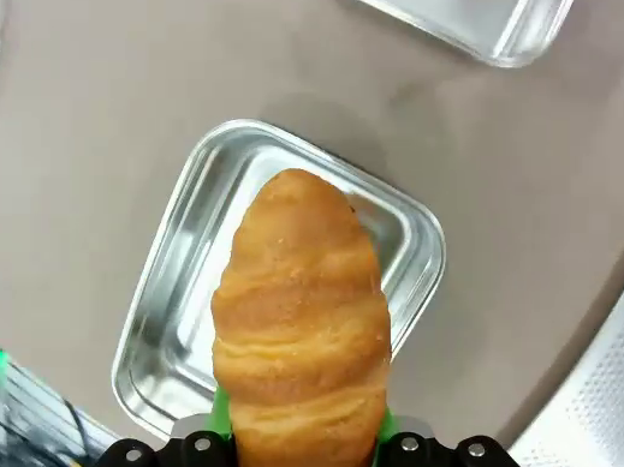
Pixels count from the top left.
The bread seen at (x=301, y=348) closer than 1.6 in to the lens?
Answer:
no
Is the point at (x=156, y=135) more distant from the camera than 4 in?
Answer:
yes
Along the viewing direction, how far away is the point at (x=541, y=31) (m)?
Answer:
roughly 0.174 m
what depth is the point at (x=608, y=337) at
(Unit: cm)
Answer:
roughly 23.5 cm
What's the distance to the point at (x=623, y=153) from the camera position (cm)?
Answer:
roughly 21.5 cm
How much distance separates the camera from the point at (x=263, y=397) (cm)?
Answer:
roughly 9.9 cm
